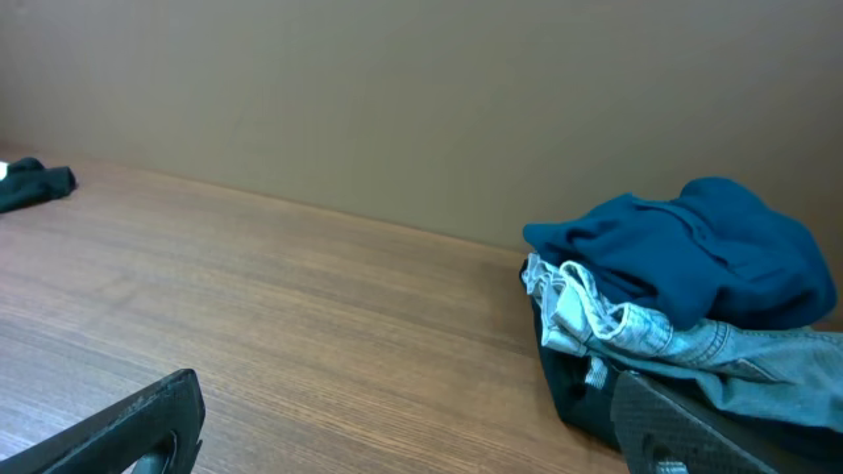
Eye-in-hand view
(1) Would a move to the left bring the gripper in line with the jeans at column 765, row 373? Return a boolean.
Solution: false
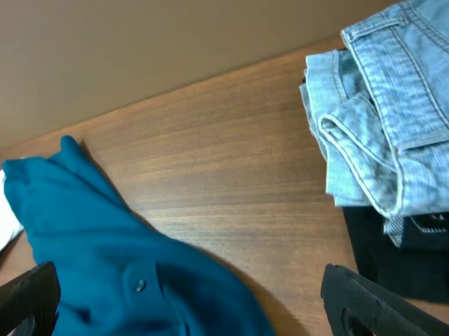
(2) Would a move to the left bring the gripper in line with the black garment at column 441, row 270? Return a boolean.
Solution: false
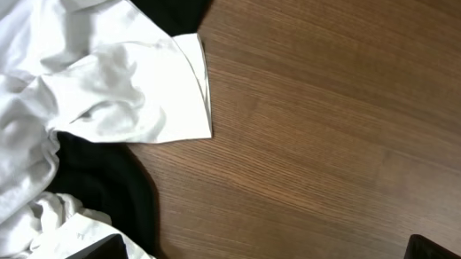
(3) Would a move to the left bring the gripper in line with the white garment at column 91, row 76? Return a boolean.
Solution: true
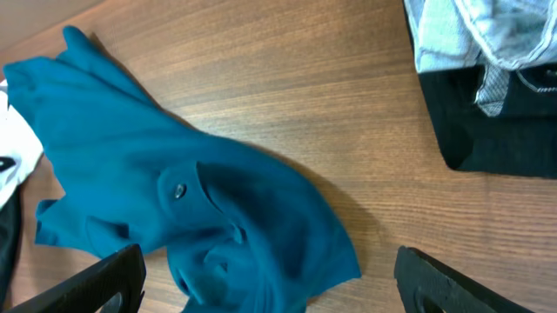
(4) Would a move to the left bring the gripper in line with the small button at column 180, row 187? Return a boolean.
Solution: true
